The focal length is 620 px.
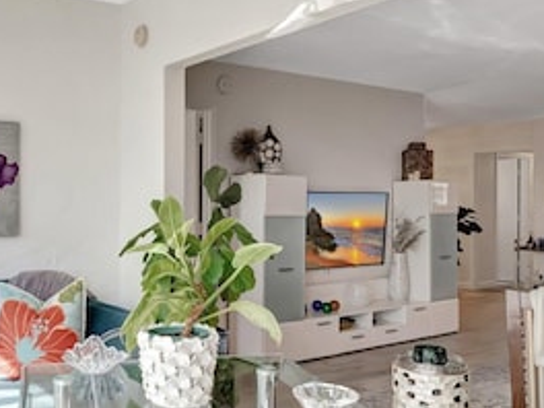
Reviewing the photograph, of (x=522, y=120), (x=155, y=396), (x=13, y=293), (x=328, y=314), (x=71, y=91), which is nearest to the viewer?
(x=155, y=396)

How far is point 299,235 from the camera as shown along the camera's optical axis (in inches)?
202

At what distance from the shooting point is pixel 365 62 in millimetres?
5387

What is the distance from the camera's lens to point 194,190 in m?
4.66

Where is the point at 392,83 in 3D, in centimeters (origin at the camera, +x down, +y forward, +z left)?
(-112, 624, -107)

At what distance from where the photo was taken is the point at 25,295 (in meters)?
2.90

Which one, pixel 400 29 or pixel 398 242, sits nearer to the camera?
pixel 400 29

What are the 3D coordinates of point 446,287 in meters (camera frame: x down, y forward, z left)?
(0.83, 6.51, -1.63)

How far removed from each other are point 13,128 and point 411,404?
101 inches

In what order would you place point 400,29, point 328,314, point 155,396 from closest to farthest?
point 155,396 → point 400,29 → point 328,314

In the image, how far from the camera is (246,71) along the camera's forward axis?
523 cm

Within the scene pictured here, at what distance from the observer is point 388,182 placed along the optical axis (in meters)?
6.39

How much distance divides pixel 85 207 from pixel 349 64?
2740mm

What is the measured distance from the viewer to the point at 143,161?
3.67 meters

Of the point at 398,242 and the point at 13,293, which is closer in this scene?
the point at 13,293

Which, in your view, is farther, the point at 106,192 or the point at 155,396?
the point at 106,192

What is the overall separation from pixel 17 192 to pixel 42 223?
24cm

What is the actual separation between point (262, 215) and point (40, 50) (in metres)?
2.11

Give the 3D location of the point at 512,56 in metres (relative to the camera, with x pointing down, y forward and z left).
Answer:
(-1.13, 5.36, -1.79)

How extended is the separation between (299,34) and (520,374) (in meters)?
2.63

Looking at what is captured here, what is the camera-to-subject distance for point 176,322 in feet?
5.57

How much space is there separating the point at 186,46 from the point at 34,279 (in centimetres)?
154

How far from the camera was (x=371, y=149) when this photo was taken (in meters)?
6.26
